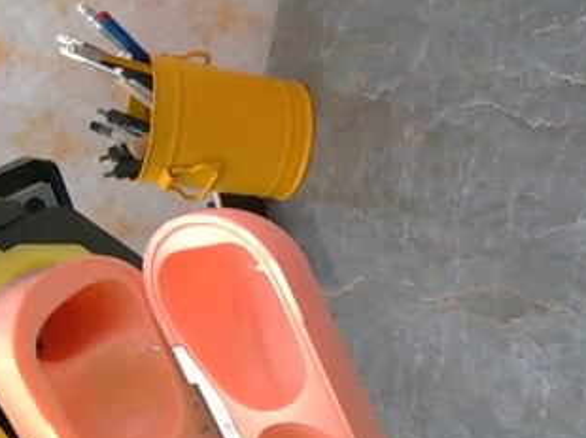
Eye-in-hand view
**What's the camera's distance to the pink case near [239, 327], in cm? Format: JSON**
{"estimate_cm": 11}

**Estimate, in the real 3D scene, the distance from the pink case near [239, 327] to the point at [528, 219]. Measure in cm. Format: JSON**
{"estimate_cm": 24}

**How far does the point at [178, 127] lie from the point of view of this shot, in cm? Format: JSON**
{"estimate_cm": 51}

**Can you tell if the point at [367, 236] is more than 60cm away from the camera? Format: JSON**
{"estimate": false}

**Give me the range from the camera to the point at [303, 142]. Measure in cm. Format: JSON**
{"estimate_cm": 54}

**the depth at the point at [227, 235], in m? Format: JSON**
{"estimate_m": 0.10}

